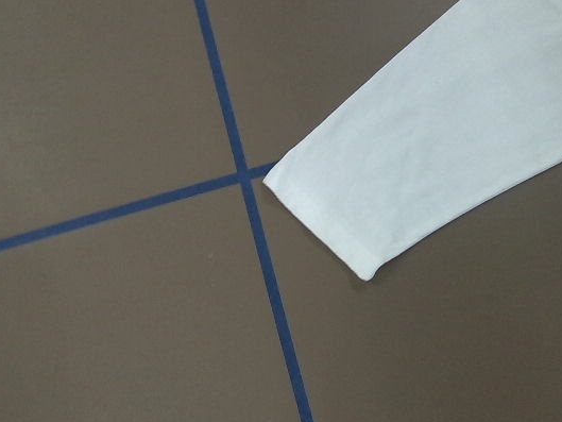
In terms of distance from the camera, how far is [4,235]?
44.9cm

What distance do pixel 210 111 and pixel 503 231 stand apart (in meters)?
0.28

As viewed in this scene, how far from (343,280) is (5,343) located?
30.4 cm

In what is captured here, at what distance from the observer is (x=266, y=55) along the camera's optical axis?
1.488 feet

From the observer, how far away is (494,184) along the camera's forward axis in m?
0.43

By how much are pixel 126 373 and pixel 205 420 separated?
0.08m

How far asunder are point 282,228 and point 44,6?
314mm

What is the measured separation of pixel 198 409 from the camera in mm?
421

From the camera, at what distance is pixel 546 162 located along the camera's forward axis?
1.399 feet

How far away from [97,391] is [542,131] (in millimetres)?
447

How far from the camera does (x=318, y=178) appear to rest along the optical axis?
0.44m

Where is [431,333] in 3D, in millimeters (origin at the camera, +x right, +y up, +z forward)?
(127, -103, 417)

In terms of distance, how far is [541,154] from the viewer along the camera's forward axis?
42.7 centimetres

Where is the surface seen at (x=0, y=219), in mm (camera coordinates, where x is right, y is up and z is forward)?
(-257, -8, 451)

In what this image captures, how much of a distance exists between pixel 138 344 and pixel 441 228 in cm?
28.1

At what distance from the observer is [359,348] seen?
41.9 centimetres

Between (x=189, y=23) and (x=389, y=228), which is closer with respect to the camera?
(x=389, y=228)

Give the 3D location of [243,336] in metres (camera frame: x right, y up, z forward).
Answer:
(-0.032, -0.108, 0.426)

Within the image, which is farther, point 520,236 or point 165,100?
point 165,100

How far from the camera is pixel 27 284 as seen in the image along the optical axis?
0.44m

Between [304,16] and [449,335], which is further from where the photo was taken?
[304,16]
